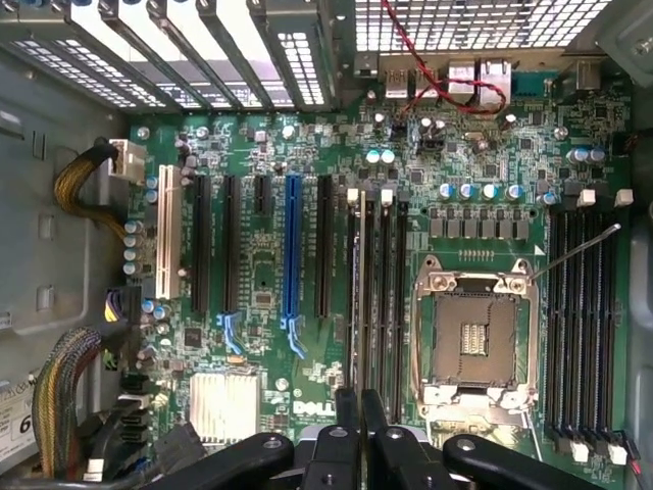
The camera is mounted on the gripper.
What distance is there between the green motherboard @ (255, 296) and the square processor socket @ (474, 337)?
1) 10.1 cm
2) 14.3 cm
3) 7.1 cm
-> 2)
The square processor socket — how wide is it in reality?
1) 0.5 cm
2) 4.9 cm
3) 2.3 cm
4) 1.1 cm
-> 2)
